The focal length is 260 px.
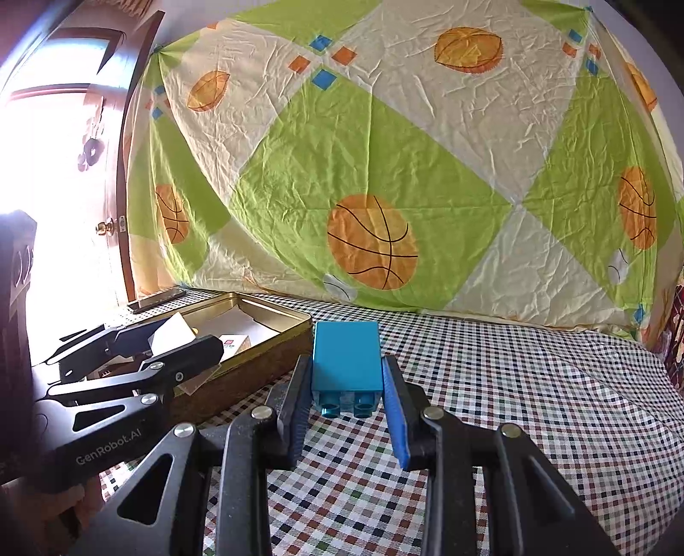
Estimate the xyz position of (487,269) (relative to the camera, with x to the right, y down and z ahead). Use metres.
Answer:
(0.229, -0.040, 0.379)

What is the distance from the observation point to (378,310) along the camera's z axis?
0.486 m

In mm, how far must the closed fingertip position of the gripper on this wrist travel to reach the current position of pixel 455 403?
176

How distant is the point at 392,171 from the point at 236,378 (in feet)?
1.186

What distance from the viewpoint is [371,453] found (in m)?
0.187

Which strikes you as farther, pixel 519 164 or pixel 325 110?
pixel 325 110

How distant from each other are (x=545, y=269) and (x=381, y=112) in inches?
14.74

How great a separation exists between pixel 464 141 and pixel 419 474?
433 mm

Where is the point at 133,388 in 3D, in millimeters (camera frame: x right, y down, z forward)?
(-94, 42, 83)

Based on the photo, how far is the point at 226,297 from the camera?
42.3 centimetres

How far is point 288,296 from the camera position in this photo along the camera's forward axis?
1.796 ft

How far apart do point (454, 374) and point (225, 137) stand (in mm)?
592

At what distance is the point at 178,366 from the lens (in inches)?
4.32

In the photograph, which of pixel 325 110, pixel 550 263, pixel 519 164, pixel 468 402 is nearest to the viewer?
pixel 468 402

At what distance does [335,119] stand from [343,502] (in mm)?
501

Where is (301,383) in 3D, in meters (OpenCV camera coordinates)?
(-0.016, 0.033, 0.093)

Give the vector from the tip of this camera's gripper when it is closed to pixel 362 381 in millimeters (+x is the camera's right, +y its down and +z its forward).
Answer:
(6, 0, -24)

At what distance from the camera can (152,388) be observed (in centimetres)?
9.1

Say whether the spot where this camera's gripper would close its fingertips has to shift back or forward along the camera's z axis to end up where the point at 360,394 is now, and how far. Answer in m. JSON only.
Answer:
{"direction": "back", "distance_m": 0.025}

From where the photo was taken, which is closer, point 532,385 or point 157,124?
point 532,385

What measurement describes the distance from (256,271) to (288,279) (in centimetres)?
7.9

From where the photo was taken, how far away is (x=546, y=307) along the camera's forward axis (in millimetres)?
357

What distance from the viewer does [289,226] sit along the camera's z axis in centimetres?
46.2

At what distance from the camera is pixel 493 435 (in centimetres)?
6.5

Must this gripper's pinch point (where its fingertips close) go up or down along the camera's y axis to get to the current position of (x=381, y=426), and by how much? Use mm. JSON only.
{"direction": "down", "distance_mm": 84}

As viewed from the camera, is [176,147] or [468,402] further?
[176,147]

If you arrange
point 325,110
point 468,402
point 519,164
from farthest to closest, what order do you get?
point 325,110
point 519,164
point 468,402
